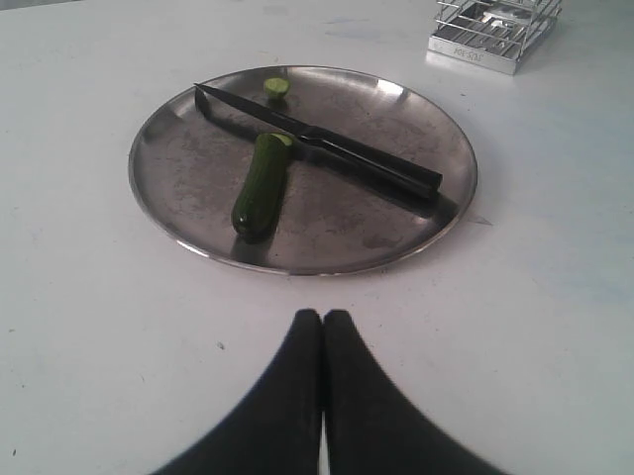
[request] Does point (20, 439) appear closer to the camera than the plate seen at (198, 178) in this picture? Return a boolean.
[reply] true
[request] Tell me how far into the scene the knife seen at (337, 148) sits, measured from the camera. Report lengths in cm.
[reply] approx. 36.4 centimetres
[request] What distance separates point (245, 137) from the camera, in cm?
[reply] approx. 38.5 centimetres
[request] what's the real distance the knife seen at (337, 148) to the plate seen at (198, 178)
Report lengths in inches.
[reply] approx. 4.1 inches
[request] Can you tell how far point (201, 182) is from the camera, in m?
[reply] approx. 0.345 metres
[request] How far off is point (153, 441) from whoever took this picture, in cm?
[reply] approx. 22.4 centimetres
